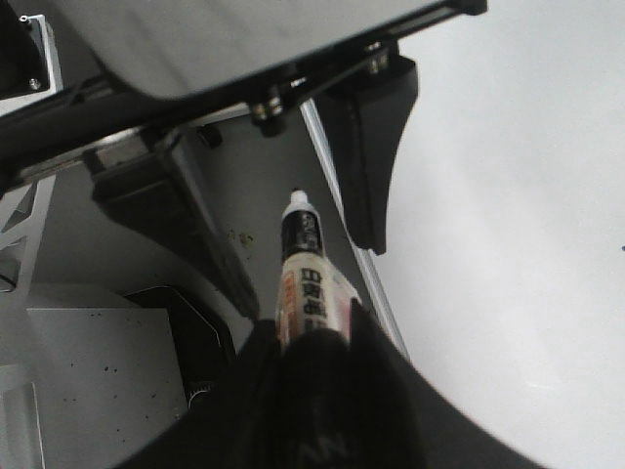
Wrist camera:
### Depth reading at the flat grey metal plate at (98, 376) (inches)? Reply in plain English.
The flat grey metal plate at (98, 376) lies at roughly 25.6 inches from the camera.

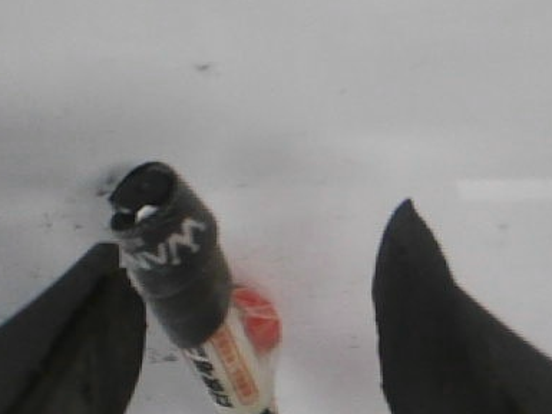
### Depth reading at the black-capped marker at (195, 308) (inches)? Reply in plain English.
The black-capped marker at (195, 308) lies at roughly 5.7 inches from the camera.

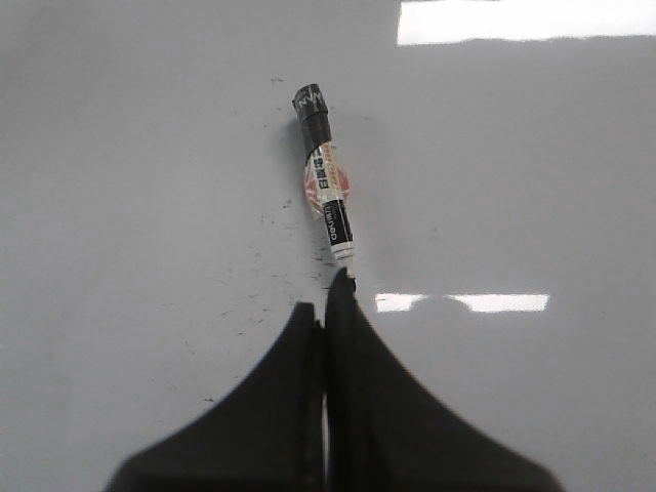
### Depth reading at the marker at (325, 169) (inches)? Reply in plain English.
The marker at (325, 169) lies at roughly 12.7 inches from the camera.

